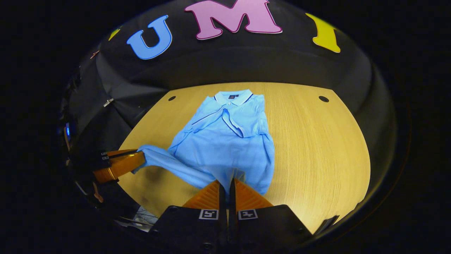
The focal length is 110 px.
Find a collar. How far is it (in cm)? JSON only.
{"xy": [245, 94], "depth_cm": 47.1}
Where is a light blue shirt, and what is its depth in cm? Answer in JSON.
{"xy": [221, 149], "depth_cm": 30.5}
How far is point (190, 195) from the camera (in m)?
0.223
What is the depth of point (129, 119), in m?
0.709
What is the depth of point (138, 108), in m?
0.701
